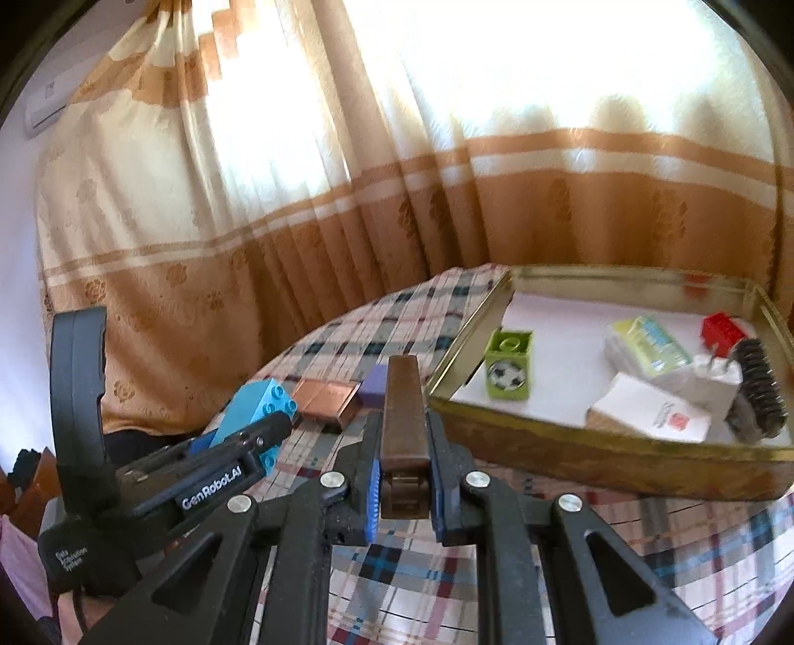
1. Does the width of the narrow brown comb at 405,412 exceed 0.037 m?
No.
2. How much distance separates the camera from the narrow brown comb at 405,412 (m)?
0.110
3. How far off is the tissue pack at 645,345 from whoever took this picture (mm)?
173
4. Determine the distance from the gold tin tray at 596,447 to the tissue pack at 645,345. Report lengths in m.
0.105
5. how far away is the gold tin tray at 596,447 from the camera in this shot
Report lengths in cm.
13.0
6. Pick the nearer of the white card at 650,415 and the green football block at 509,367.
white card
